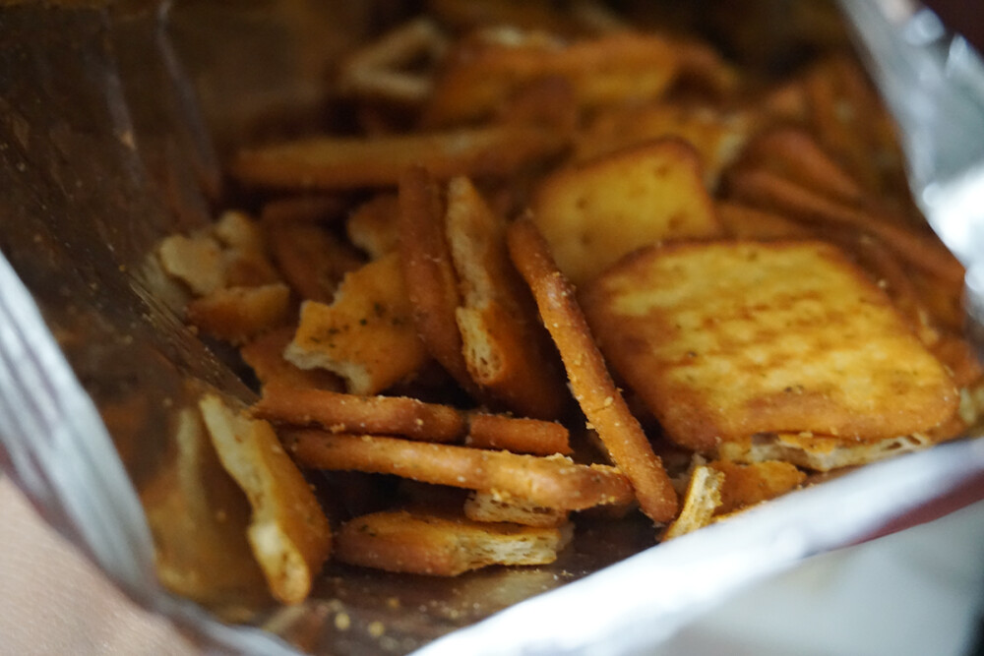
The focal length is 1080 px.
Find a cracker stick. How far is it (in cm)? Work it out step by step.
Location: (466, 468)
Opposite edges: (286, 442), (629, 492)
Size in the image = √((629 - 286)² + (492 - 442)²) = 347 px
True size ≈ 3.8 cm
Distance = focal length × true size / size in the image = 1080 × 3.8 / 347 = 11.8 cm
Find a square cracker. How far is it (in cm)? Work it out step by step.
Location: (765, 344)
Opposite edges: (582, 300), (953, 386)
Size in the image = √((953 - 582)² + (386 - 300)²) = 381 px
True size ≈ 5.0 cm
Distance = focal length × true size / size in the image = 1080 × 5.0 / 381 = 14.2 cm
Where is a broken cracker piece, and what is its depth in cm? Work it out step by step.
Location: (444, 544)
Opposite edges: (338, 542), (566, 544)
Size in the image = √((566 - 338)² + (544 - 542)²) = 228 px
True size ≈ 2.5 cm
Distance = focal length × true size / size in the image = 1080 × 2.5 / 228 = 11.8 cm
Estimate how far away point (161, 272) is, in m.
0.14
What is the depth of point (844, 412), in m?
0.13
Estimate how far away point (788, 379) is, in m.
0.14
